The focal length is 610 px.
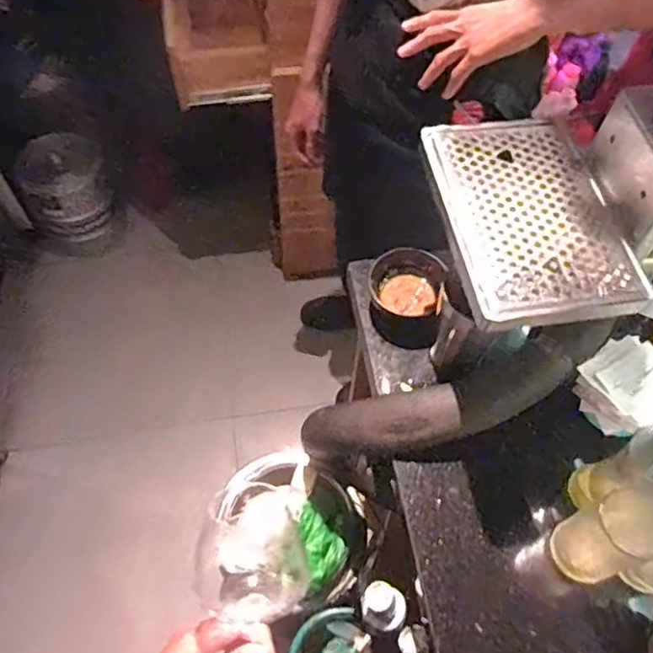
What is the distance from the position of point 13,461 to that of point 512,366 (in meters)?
1.236

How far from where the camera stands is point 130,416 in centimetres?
158.5

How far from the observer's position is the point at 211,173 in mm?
1776

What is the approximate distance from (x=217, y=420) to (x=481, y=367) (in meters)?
0.962

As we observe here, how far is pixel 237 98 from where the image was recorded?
1.265 m

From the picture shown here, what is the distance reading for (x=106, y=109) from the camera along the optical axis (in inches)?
67.35

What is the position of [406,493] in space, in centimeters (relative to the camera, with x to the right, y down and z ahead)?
(9.5, 19.9, 72.4)

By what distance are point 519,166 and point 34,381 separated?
140.5 cm

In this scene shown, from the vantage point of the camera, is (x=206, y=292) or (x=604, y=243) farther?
(x=206, y=292)

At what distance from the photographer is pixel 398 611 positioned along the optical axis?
0.791 meters

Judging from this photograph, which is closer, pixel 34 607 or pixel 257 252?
pixel 34 607

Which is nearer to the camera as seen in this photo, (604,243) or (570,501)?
(604,243)

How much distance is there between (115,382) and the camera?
1.641m

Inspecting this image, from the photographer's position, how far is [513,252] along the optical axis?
589 mm

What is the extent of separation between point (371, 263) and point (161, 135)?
3.666 feet

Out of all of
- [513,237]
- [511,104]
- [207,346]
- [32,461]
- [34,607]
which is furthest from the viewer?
[207,346]

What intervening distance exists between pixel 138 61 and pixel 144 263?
0.554m

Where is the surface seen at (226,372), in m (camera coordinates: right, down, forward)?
(-0.272, 0.126, 1.650)

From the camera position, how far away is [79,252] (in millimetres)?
1728

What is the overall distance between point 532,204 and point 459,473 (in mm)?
325

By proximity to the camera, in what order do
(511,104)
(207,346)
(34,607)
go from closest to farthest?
(511,104) → (34,607) → (207,346)

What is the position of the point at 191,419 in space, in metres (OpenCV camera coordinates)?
(-0.350, 0.240, 1.574)

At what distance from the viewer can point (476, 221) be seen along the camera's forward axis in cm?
60.3
